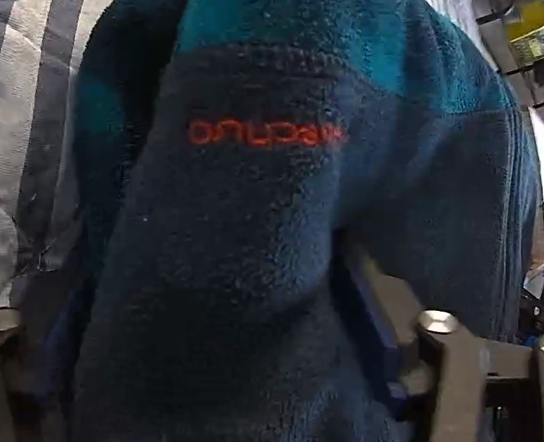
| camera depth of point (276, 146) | 76 millimeters |
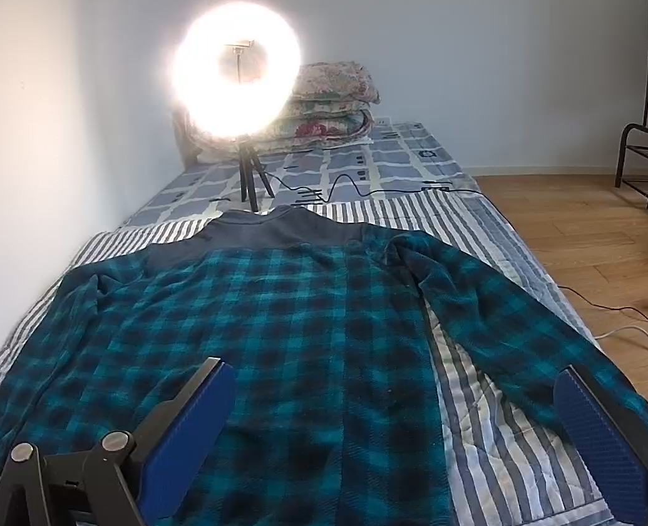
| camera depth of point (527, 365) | 377 millimeters |
